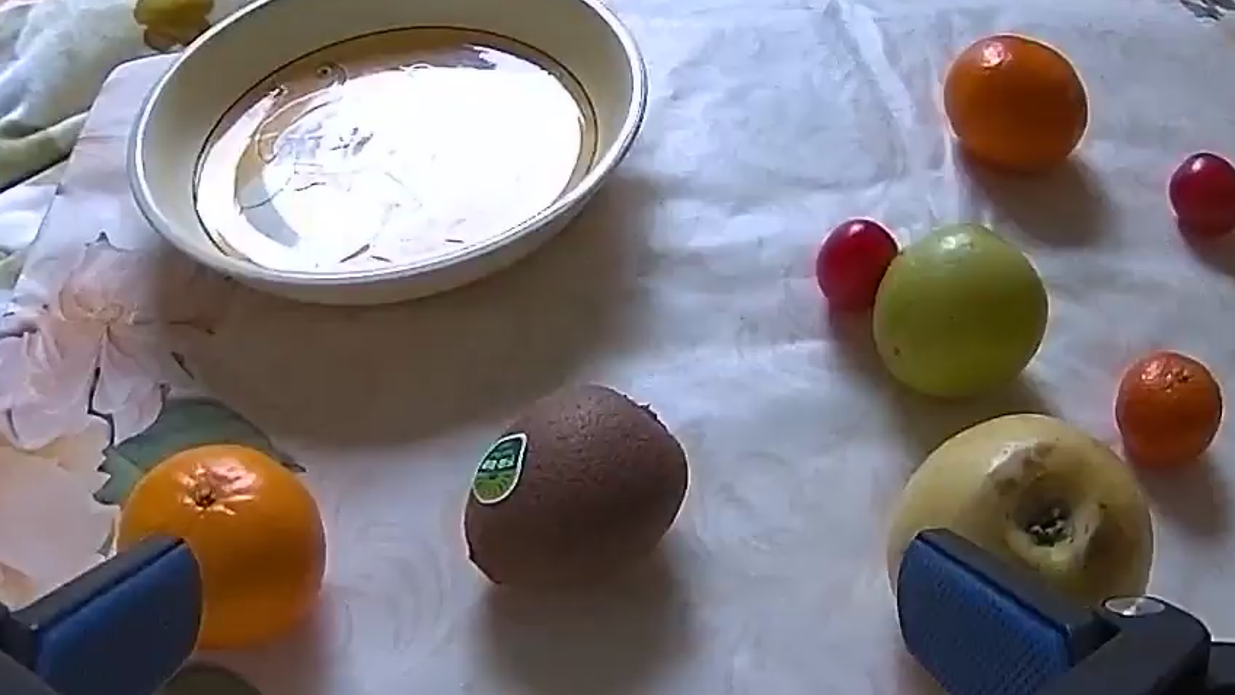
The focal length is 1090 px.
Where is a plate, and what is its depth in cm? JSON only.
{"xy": [389, 128], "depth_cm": 42.5}
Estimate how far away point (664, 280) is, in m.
0.368
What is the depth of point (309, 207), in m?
0.398
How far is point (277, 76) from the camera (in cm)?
45.4
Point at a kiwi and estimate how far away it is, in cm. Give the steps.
Pixel: (584, 484)
Edges: (491, 578), (653, 415)
Size in the image = √((653 − 491)² + (578 − 415)²) = 230 px
True size ≈ 6.1 cm
Distance = focal length × true size / size in the image = 1090 × 6.1 / 230 = 28.9 cm
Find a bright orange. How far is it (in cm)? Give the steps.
Pixel: (243, 516)
Edges: (168, 457), (296, 625)
Size in the image = √((296 − 168)² + (625 − 457)²) = 211 px
True size ≈ 5.6 cm
Distance = focal length × true size / size in the image = 1090 × 5.6 / 211 = 28.9 cm
